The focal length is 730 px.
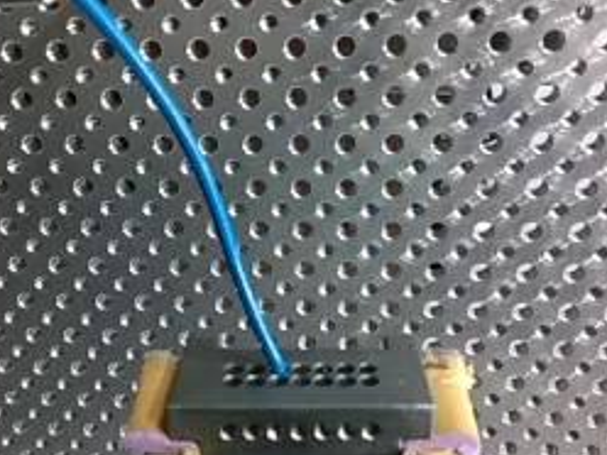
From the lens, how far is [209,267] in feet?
1.14

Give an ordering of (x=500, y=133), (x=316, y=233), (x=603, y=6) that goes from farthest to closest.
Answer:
(x=316, y=233) > (x=500, y=133) > (x=603, y=6)

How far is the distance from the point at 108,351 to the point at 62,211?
7.7 centimetres

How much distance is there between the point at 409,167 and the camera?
0.32 meters

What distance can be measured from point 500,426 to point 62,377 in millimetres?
226

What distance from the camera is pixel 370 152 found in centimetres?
31.7

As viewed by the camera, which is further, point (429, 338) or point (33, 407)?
point (33, 407)

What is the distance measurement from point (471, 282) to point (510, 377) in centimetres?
5.7

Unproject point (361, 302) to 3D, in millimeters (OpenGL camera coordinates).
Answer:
(27, -35, -345)

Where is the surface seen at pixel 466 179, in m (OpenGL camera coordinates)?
(0.069, 0.020, -0.317)

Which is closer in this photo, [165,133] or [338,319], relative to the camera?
[165,133]

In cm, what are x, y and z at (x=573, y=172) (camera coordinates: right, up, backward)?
(11.3, 2.3, -31.2)

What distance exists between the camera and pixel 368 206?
1.084 ft

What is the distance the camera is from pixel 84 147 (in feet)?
1.08

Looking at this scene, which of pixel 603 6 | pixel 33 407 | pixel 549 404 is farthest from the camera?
pixel 33 407

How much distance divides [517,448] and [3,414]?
0.27 meters

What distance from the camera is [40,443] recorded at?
40.2 cm

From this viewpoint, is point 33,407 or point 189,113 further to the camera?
point 33,407

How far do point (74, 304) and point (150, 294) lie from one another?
0.04m

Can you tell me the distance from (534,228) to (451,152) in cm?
5.5

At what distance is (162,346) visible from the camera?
0.37 metres

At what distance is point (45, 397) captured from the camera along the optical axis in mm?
389

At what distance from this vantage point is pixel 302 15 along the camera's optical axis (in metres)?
0.30
